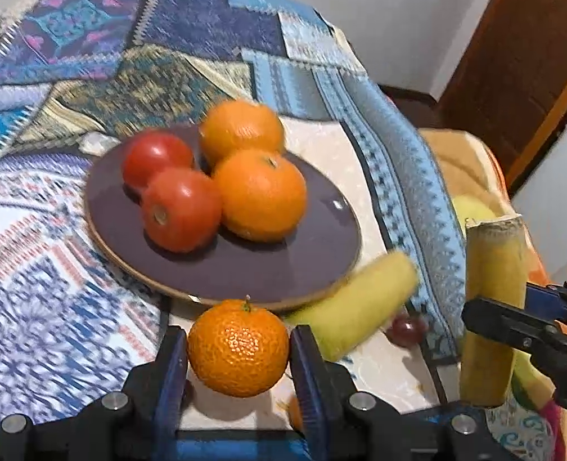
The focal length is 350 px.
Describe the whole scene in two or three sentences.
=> A dark round plate with two red and two orange round items sits on a patterned patchwork cloth. In front of it, a black gripper holds an orange fruit, with a long yellow-green item just behind. On the right, another black gripper is by an upright yellowish item.
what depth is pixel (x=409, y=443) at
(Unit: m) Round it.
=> About 0.06 metres.
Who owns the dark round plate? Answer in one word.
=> Unknown
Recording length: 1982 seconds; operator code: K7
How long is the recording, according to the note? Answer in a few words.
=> 1982 seconds
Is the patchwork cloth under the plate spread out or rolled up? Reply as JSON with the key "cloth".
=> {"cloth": "spread out"}
